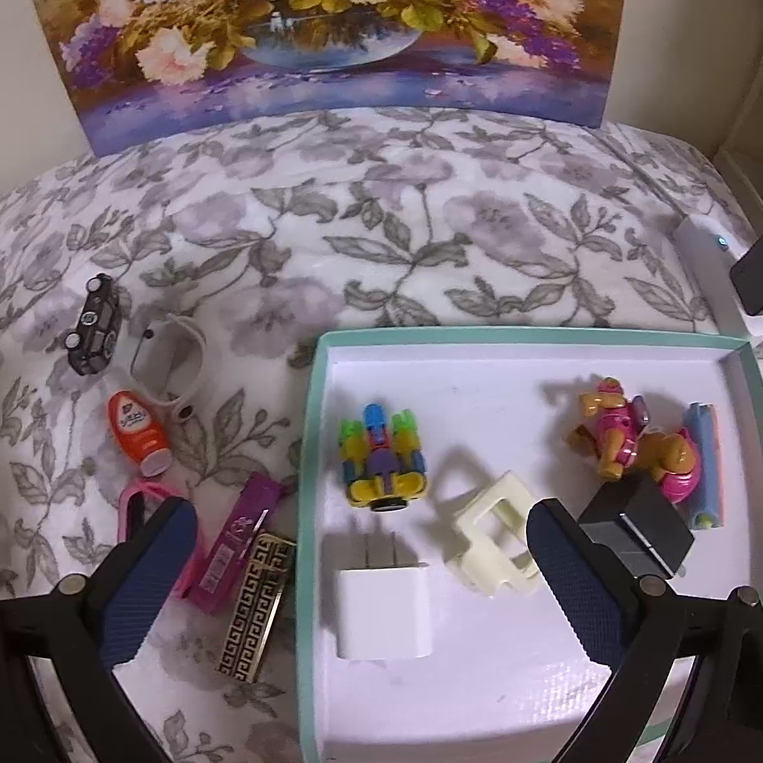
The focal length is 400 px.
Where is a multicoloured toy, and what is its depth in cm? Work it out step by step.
Location: (385, 469)
Edges: (377, 404), (387, 510)
Size in the image = √((387 - 377)² + (510 - 404)²) = 106 px
Actual size ≈ 4.6 cm
Distance from the camera = focal length · actual size / size in the image = 400 · 4.6 / 106 = 17.4 cm
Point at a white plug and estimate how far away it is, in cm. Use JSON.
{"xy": [381, 600], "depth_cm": 14.8}
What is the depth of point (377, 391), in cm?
21.2
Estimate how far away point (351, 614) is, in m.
0.146
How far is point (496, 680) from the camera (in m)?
0.148
